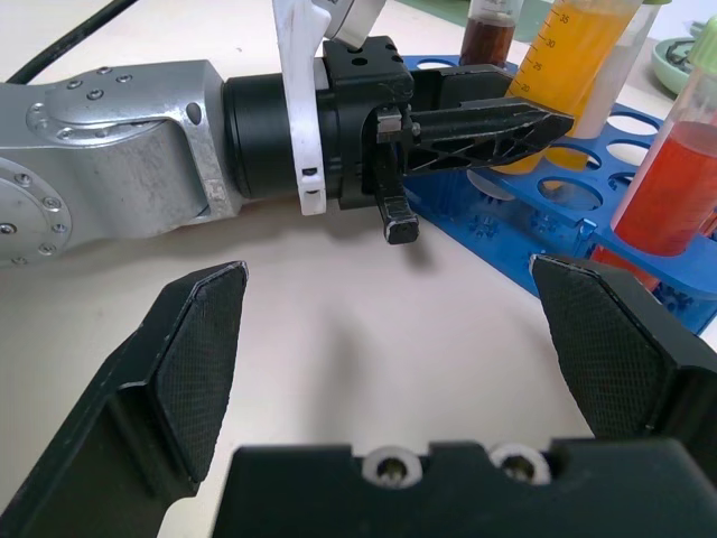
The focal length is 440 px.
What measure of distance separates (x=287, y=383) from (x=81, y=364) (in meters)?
0.081

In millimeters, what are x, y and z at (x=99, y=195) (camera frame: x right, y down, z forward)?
(-89, -25, 153)

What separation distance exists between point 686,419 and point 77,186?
0.573ft

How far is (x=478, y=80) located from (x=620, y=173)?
8.0cm

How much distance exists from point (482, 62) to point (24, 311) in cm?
27.0

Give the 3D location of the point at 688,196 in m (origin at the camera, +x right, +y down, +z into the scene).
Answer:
(0.112, -0.024, 0.147)

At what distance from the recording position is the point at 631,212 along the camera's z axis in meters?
0.163

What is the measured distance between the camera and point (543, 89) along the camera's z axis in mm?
181

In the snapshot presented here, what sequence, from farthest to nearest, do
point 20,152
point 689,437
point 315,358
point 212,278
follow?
1. point 315,358
2. point 20,152
3. point 212,278
4. point 689,437

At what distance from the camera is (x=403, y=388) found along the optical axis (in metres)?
0.168

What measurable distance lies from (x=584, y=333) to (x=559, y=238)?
130 mm

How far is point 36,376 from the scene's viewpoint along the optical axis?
6.48 inches

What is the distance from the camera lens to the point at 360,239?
0.231 m

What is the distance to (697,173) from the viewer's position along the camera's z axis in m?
0.142

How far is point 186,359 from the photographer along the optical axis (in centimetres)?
6.9

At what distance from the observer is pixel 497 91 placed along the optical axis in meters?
0.210

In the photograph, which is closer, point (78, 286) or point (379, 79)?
point (379, 79)

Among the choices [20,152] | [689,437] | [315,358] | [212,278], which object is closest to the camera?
[689,437]

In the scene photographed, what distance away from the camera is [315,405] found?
0.161 m

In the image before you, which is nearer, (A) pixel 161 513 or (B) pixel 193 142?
(A) pixel 161 513

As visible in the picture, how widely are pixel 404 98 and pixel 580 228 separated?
0.089 metres

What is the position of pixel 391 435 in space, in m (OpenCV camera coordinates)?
(0.013, 0.059, 0.154)

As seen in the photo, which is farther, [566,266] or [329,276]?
[329,276]
